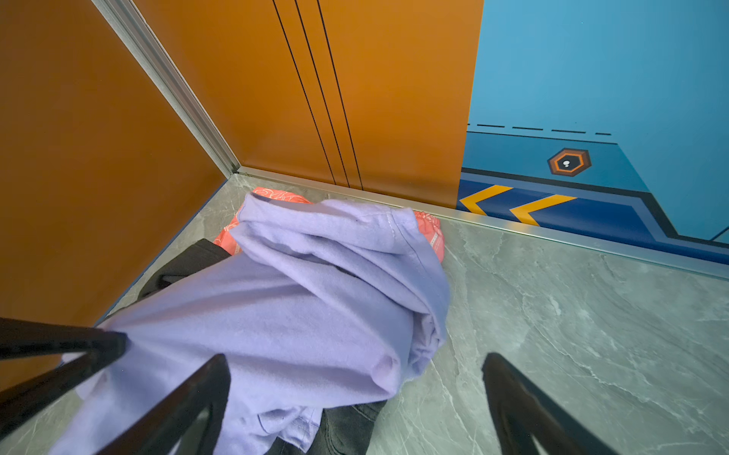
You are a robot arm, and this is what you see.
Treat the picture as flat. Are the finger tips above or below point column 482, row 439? The finger tips appear above point column 482, row 439 in the picture.
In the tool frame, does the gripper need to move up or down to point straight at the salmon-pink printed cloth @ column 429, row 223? Shift down.
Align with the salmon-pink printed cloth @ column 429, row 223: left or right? For the salmon-pink printed cloth @ column 429, row 223, it's right.
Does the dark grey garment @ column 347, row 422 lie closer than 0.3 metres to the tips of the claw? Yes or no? Yes
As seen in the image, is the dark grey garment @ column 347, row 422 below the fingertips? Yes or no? Yes.
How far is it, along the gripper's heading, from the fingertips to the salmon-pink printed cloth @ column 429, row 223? 0.318 metres more.
